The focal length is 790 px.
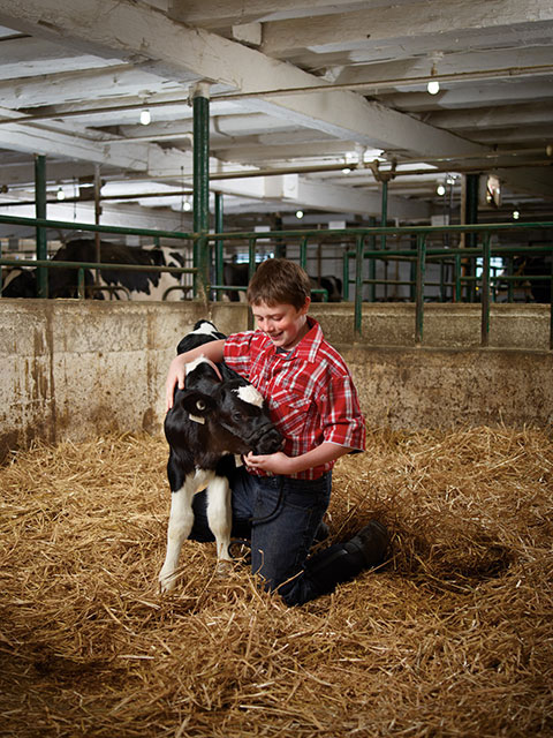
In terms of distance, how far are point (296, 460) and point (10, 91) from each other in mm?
6911

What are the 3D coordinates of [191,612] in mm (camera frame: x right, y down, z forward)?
(-296, 853, 2760)

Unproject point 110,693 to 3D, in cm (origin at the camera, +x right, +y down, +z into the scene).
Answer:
(-48, 94, 228)

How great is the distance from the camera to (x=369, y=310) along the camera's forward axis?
7.01 m

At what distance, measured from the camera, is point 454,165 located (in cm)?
1105

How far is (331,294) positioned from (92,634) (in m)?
13.2

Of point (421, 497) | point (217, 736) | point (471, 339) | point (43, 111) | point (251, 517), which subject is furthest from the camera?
point (43, 111)

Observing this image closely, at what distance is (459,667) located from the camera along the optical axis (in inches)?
94.2

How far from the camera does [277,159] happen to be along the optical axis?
12258 millimetres

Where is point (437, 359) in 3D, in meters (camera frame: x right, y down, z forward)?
(1.11, -0.07, 5.45)

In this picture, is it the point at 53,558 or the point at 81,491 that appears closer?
the point at 53,558

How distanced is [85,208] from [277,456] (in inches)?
603

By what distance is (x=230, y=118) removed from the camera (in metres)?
9.83

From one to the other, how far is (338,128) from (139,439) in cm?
456

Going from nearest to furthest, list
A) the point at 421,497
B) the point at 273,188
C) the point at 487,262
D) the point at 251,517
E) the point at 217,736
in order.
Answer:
1. the point at 217,736
2. the point at 251,517
3. the point at 421,497
4. the point at 487,262
5. the point at 273,188

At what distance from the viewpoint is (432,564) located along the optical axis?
323 cm

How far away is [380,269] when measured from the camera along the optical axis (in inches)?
923

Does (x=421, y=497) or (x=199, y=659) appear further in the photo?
(x=421, y=497)

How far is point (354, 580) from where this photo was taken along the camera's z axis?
306cm

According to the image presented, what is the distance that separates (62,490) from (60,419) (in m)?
0.95

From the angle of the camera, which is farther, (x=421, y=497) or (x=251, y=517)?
(x=421, y=497)

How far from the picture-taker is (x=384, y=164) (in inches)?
441

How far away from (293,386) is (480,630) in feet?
3.38
